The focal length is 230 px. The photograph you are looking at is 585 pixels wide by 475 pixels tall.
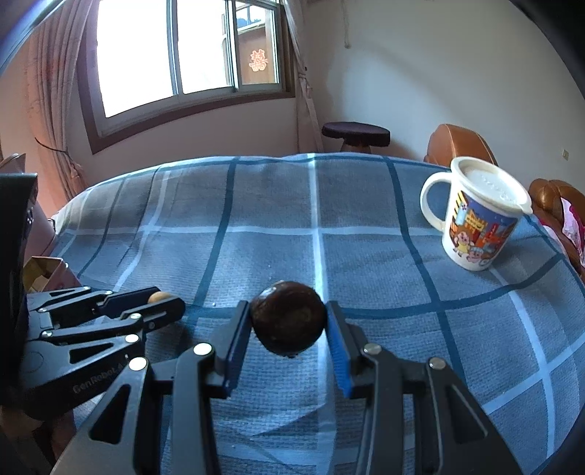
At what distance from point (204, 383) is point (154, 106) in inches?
57.62

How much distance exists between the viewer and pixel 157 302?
0.14m

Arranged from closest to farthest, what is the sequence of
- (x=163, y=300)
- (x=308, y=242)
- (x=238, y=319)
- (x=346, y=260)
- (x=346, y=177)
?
(x=238, y=319) < (x=163, y=300) < (x=346, y=260) < (x=308, y=242) < (x=346, y=177)

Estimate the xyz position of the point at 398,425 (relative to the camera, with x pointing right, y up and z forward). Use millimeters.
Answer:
(30, -46, 39)

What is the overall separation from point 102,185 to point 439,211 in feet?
1.80

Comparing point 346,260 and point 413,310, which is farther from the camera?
point 346,260

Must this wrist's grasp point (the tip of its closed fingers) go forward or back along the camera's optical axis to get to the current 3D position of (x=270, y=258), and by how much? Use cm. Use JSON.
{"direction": "forward", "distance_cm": 8.4}

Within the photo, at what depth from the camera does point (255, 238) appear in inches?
9.24

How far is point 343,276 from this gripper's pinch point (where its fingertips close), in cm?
7.9

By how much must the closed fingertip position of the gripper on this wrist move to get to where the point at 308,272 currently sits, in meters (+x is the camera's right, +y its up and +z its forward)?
(0.019, 0.017, 0.067)

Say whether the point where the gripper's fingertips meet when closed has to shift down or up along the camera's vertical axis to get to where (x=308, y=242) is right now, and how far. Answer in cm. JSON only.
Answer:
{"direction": "up", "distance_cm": 4.5}

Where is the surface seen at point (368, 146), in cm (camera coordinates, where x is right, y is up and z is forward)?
(73.8, 92.1, 173.6)

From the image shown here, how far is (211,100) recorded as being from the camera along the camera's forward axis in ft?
3.97

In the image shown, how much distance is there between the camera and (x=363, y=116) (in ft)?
6.35

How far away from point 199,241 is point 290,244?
100 mm

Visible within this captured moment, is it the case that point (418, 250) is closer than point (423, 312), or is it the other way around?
point (423, 312)

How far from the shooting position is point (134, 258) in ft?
0.73

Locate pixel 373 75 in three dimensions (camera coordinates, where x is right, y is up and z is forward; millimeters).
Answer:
(874, 1725, 1583)

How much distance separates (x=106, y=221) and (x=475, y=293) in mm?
495

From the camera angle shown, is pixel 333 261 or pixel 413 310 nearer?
pixel 413 310

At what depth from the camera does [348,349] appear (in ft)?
0.24

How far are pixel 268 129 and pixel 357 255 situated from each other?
6.272 feet

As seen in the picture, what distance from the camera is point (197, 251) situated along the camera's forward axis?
0.739 ft

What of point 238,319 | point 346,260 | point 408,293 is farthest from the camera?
point 346,260

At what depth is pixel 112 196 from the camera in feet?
0.94

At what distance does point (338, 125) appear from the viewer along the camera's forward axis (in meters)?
1.78
